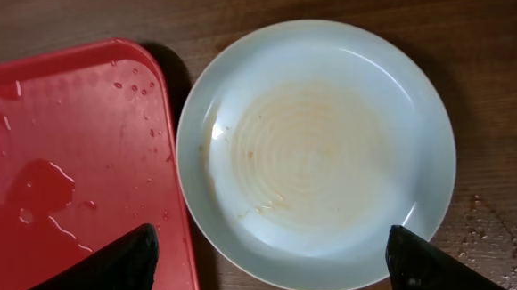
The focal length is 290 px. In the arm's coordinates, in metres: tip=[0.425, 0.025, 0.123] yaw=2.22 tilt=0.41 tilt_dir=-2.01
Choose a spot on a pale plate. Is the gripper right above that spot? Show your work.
Pale plate: pixel (316, 143)
Spot straight below the gripper: (305, 167)
Gap right in the image ~ 0.008 m
Gap up in the image ~ 0.019 m
Image right, in the arm's axes = (cos(yaw), sin(yaw)) = (cos(2.22), sin(2.22)) = (-0.605, 0.797)
Image up, in the arm's axes = (-sin(yaw), cos(yaw)) = (-0.797, -0.605)
Move = gap right * image right + gap up * image up = 0.008 * (-0.605, 0.797) + 0.019 * (-0.797, -0.605) = (-0.020, -0.005) m
Goal = tip + move = (0.425, 0.025) + (-0.020, -0.005) = (0.405, 0.020) m
Length of the move = sqrt((-0.020)**2 + (-0.005)**2) = 0.021 m
Lined up (within 0.02 m)? 0.021 >= 0.02, so no
